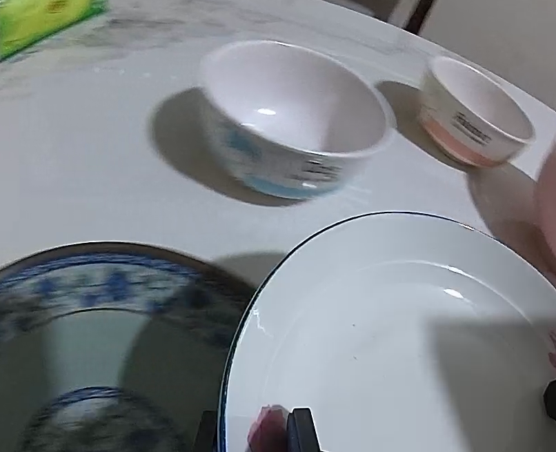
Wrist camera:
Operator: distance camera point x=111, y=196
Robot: 23.3 cm
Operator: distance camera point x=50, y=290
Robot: 16.6 cm
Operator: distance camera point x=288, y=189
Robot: 23.4 cm
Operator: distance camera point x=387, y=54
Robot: 47.0 cm
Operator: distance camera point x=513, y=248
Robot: 31.5 cm
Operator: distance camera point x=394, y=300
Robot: 15.9 cm
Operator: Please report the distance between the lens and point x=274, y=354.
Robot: 12.5 cm
